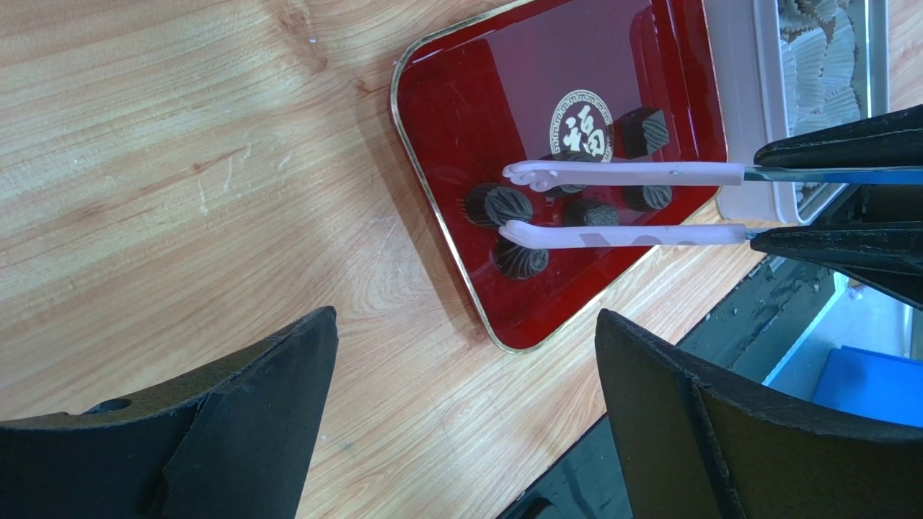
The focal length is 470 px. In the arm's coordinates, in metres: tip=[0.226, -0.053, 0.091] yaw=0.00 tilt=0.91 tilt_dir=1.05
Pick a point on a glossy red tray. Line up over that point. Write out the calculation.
Glossy red tray: pixel (492, 74)
Going straight down, the gripper lands at: (369, 284)
Offset right in the picture ≈ 0.067 m
Offset up in the picture ≈ 0.105 m
Picture right, in the arm's axes = (cos(yaw), sin(yaw)) = (cos(0.00), sin(0.00)) = (1.000, 0.000)
Picture up, in the arm's axes = (-sin(yaw), cos(yaw)) = (0.000, 1.000)
Move = offset right · picture right + offset up · picture up = 0.067 · (1.000, 0.000) + 0.105 · (0.000, 1.000) = (0.067, 0.105) m
New position = tip + move = (0.226, -0.053) + (0.067, 0.105) = (0.293, 0.052) m
Distance to move = √(0.067² + 0.105²) = 0.125 m
Lined up before moving (within 0.02 m)? 0.125 ≥ 0.02, so no
